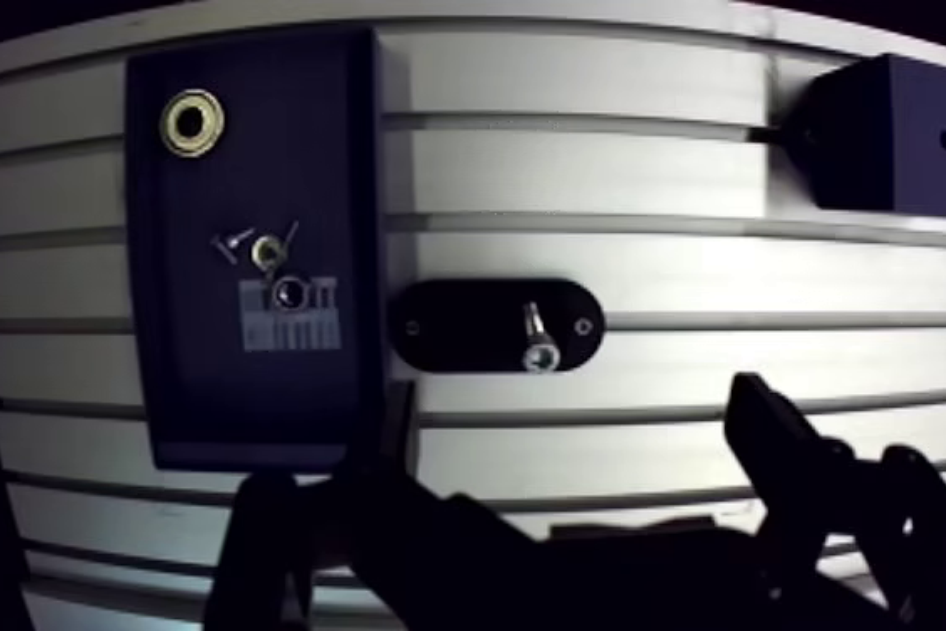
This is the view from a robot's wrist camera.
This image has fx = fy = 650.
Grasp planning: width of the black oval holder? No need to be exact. Width-wise, the black oval holder comes in at 5 centimetres.
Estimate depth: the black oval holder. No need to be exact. The black oval holder sits 31 centimetres from the camera.
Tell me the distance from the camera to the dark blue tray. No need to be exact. The dark blue tray appears at a camera distance of 30 centimetres.
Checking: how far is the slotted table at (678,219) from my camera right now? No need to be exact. The distance from the camera to the slotted table is 32 centimetres.
